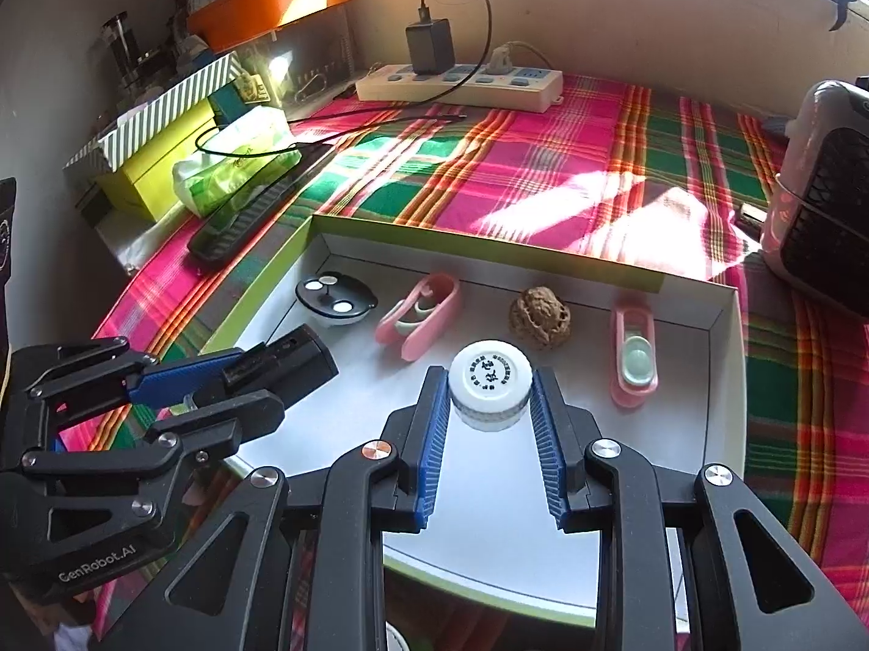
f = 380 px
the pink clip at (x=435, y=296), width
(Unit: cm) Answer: ~2.5 centimetres
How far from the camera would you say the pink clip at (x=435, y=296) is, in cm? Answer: ~19.1 centimetres
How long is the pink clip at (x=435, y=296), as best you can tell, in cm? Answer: ~4.0 centimetres
